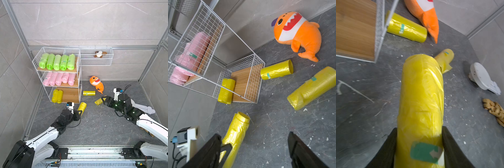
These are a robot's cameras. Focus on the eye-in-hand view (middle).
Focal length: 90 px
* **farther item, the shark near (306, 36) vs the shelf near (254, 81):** the shelf
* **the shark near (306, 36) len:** 19cm
